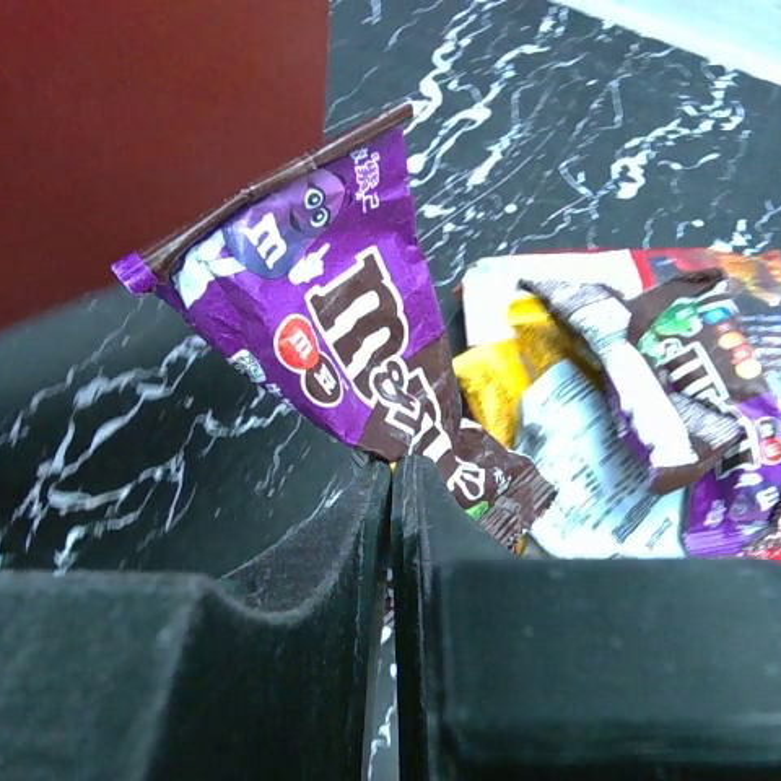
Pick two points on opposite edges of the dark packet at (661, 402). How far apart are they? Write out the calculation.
Physical size: about 9.6 cm
Endpoints: (584, 283), (706, 472)
Apparent size = sqrt((706 - 584)^2 + (472 - 283)^2) = 225 px
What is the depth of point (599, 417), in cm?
27.4
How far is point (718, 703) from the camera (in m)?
0.030
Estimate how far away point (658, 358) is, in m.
0.291
